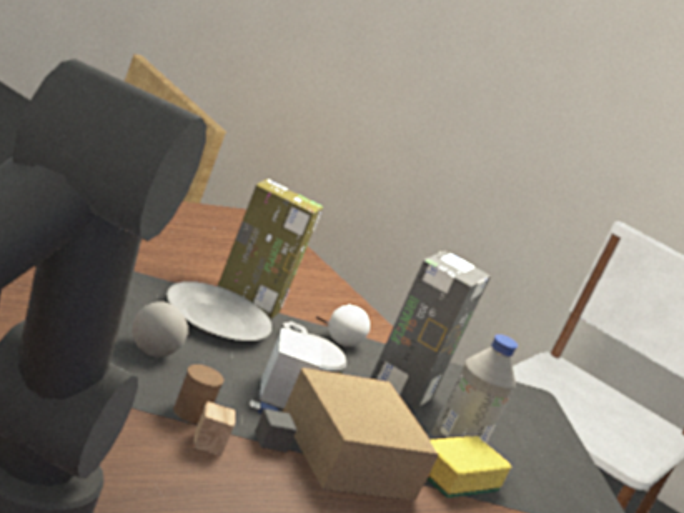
Identify the one closer to the camera: the block located at (213, 428) or the ball located at (348, 325).
the block
Kindly provide the distance between the box located at (360, 435) and the block located at (213, 428). A rough figure will do.
16 cm
depth from camera for the box located at (360, 435)
A rough figure will do.
141 cm
Which of these two is further from the camera: the spot at pixel (217, 214), the plate located at (218, 312)?
the spot at pixel (217, 214)
what is distance of the spot at pixel (453, 305) to the camera
A rough figure will do.
163 cm
